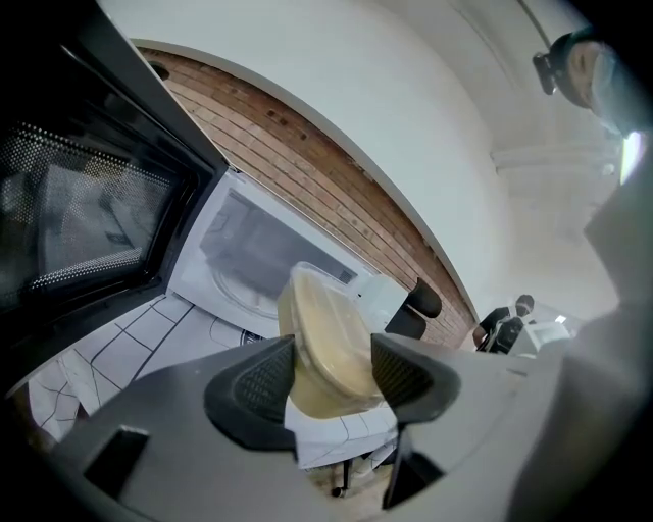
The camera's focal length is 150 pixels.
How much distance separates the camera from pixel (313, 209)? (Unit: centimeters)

69.3 centimeters

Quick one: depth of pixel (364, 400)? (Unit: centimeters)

9.3 centimeters

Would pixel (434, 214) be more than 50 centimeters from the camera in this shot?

Yes

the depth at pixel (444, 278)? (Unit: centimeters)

113.4 centimeters

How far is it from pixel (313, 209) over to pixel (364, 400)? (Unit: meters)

0.699 meters

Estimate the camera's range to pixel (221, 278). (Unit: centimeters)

28.8 centimeters

